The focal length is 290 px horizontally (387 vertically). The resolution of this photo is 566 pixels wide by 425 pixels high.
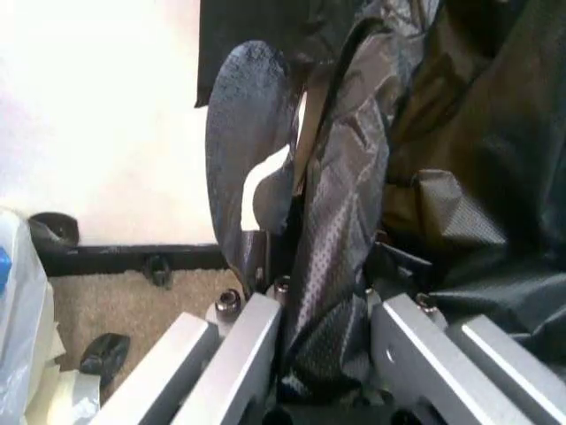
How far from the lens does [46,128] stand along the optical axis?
0.355 m

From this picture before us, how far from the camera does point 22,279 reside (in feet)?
1.253

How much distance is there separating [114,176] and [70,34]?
0.150 meters

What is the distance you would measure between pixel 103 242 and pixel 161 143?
20.0 centimetres

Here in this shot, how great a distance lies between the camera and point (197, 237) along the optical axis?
51.2cm

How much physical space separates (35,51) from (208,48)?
0.196 meters

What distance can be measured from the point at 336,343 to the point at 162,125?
1.172 feet

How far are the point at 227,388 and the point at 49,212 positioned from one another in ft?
1.646

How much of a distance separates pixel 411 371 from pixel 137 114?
0.380 meters

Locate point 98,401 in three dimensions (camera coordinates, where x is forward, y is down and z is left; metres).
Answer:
(0.374, 0.184, 0.239)

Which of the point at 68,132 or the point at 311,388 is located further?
the point at 68,132

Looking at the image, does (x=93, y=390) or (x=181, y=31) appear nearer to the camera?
(x=181, y=31)

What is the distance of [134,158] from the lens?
0.398 metres

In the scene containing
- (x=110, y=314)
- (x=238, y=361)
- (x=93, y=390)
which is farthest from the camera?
(x=110, y=314)

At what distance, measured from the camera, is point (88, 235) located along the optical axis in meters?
0.472

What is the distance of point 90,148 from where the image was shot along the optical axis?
0.379m

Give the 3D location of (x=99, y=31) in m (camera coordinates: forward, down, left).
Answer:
(0.301, -0.146, 0.192)

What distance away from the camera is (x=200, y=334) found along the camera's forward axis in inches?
3.04

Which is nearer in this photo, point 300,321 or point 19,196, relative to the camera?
point 300,321

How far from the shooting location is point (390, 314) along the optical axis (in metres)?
0.081

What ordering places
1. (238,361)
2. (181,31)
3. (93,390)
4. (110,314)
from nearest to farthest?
(238,361) → (181,31) → (93,390) → (110,314)

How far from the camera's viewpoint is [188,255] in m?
0.528

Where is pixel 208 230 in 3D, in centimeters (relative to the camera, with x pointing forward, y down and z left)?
(50.7, 2.1, 12.7)
